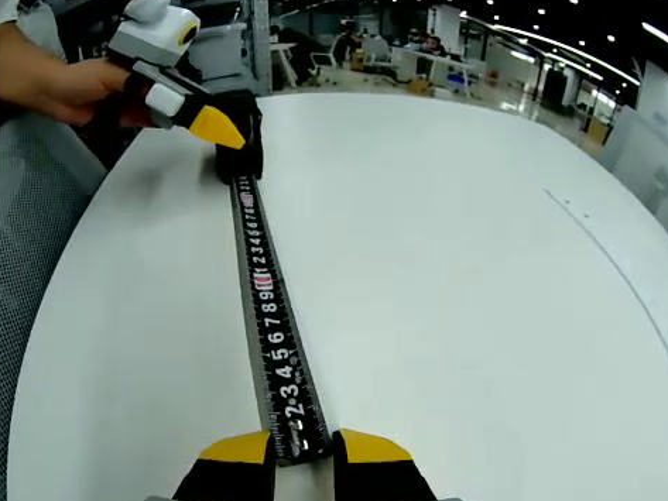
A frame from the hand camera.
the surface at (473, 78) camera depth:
165.2 in.
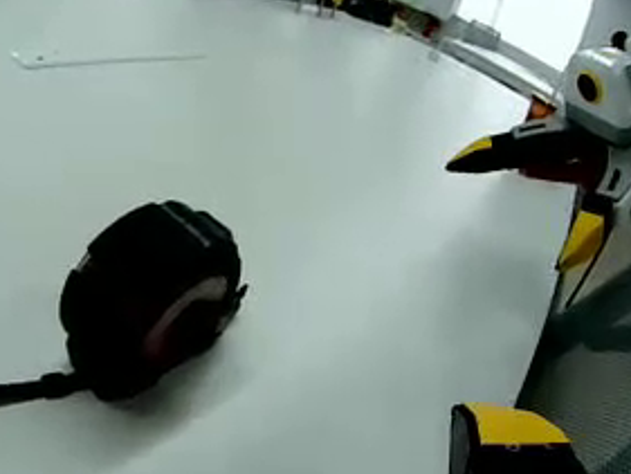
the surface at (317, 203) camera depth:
17.1 in.
